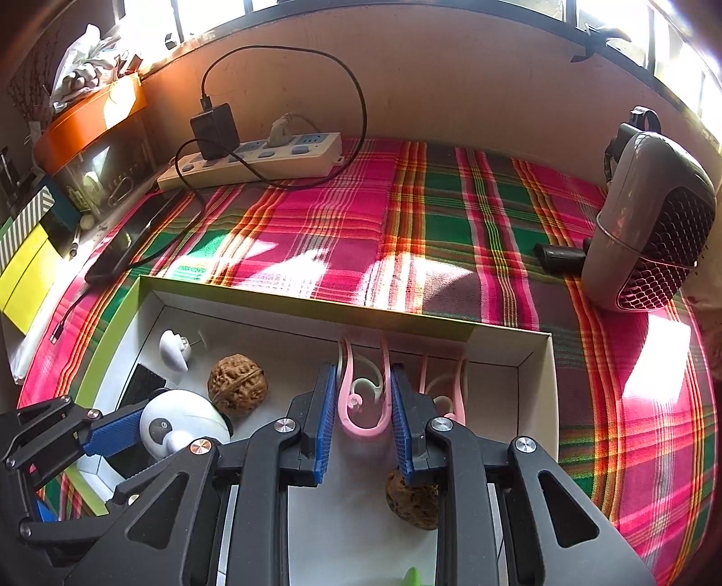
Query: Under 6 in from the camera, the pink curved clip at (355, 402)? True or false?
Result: True.
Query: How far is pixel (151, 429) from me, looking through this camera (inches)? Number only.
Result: 3.4
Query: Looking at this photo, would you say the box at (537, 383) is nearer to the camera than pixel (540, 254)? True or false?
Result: True.
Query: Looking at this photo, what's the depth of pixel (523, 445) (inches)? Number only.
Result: 2.5
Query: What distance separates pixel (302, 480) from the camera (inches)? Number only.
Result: 2.6
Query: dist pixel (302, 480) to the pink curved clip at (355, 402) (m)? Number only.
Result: 0.049
